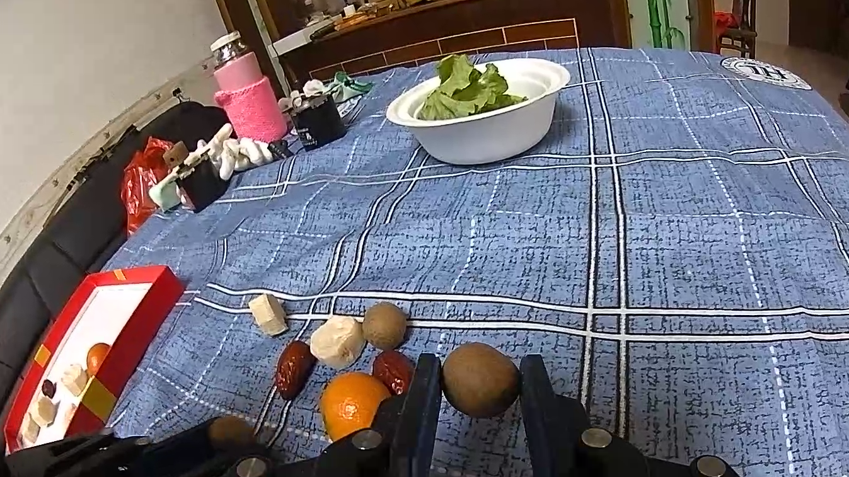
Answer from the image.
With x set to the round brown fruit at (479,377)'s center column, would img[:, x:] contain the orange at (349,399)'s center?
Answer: no
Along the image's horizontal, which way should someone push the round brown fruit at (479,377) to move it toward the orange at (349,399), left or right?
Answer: left
